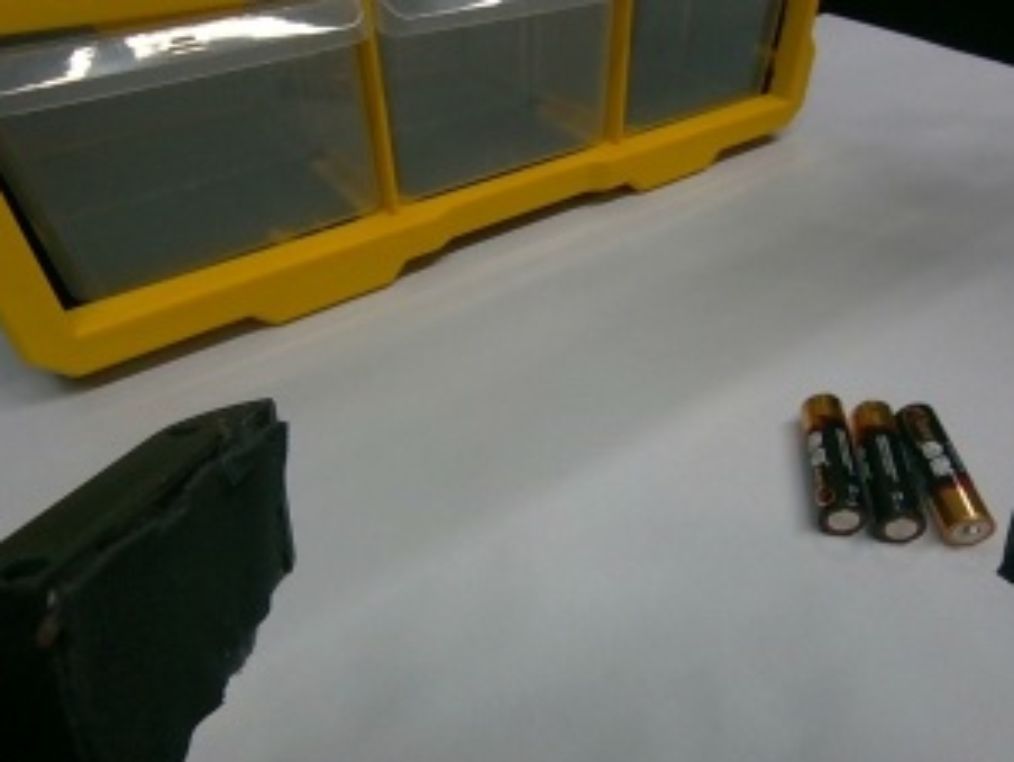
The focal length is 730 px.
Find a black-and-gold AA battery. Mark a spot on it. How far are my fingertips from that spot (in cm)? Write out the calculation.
Where the fingertips would meet: pixel (641, 453), depth ≈ 11.4 cm
Black-and-gold AA battery: pixel (948, 490), depth ≈ 21.3 cm
Forward = object depth - fingertip depth = 21.3 - 11.4 = 9.9 cm
Right of the fingertips ≈ 9.8 cm
Down from the fingertips ≈ 1.7 cm
Distance = √(forward² + right² + down²) = √(9.9² + 9.8² + 1.7²) = 14.0 cm
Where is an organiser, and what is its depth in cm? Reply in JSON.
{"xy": [180, 166], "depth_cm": 24.1}
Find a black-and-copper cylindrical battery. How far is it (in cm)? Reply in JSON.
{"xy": [823, 419], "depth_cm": 23.4}
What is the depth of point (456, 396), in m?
0.25
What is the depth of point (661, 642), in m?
0.19
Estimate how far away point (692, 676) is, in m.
0.18
